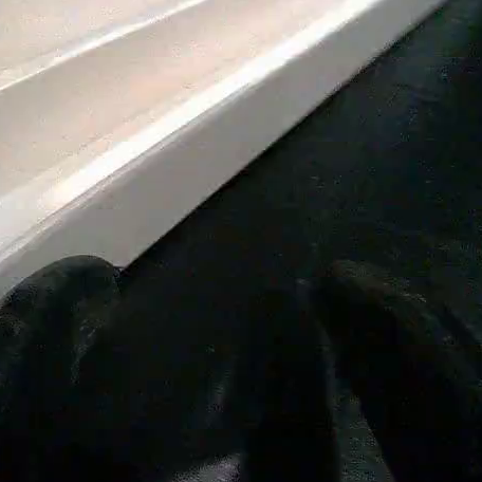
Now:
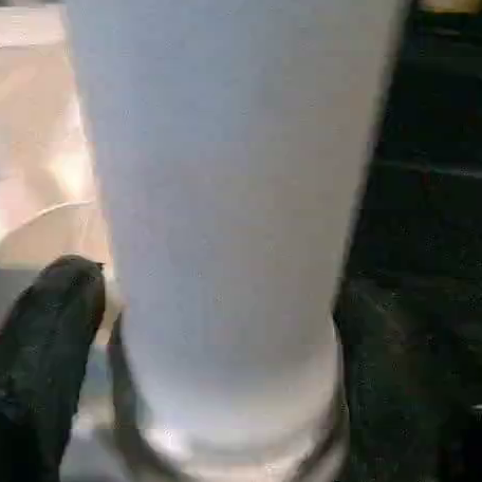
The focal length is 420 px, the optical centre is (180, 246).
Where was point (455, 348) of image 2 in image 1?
on the gripper
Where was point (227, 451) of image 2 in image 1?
out of view
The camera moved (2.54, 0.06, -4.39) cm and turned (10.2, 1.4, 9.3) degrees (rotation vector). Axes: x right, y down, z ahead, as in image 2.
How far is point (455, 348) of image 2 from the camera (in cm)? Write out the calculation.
Match in image 1: it moves with the camera, so can't triangulate
Depth by eye ≈ 6.7 cm
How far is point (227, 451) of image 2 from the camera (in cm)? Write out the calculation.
Match in image 1: out of view, so can't triangulate
Depth by eye ≈ 8.2 cm
